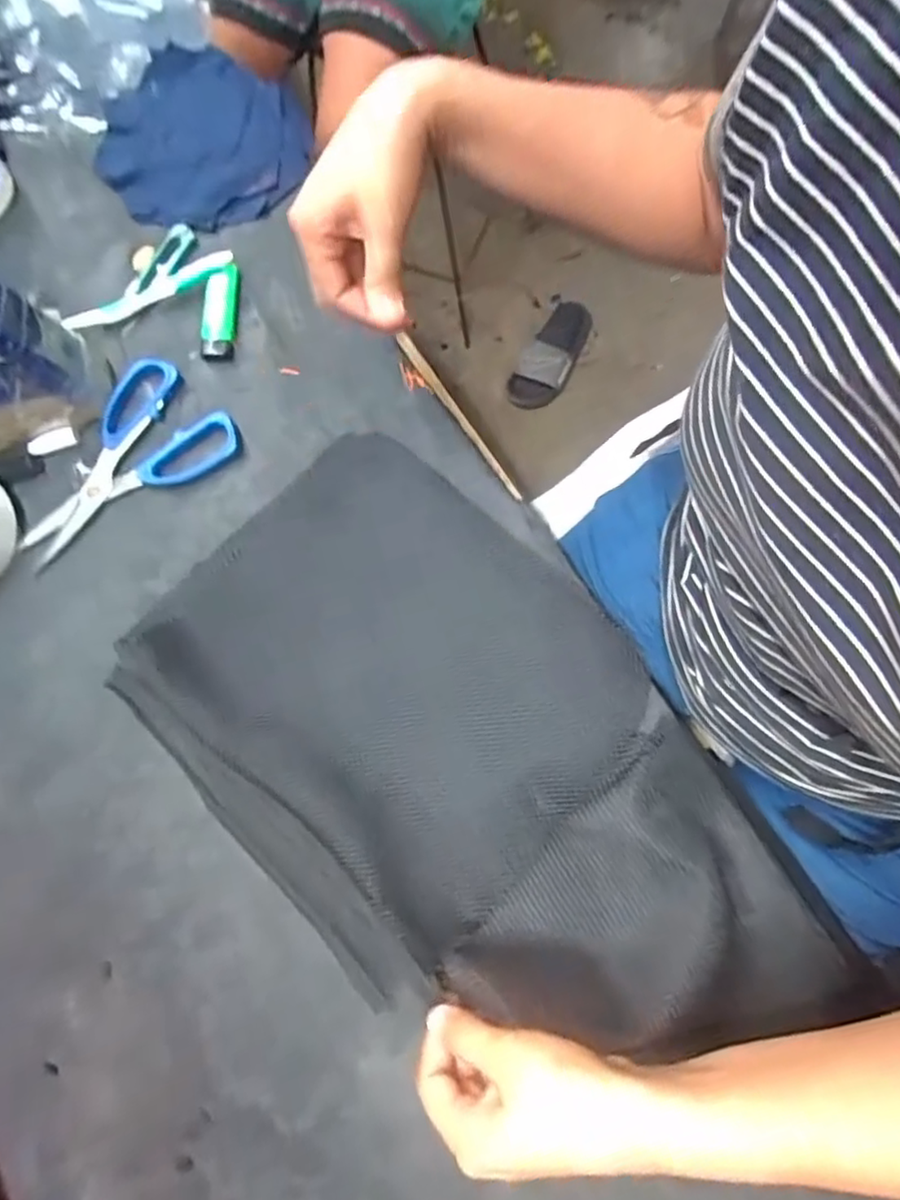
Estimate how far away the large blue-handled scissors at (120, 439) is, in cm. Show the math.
Edges: (21, 548), (238, 425)
True span across the view ~ 18.3 cm
Apparent span = sqrt((238 - 21)**2 + (548 - 425)**2) = 249 px
Focal length ~ 630 px
Depth = focal length * true span / apparent span = 630 * 18.3 / 249 = 46.3 cm
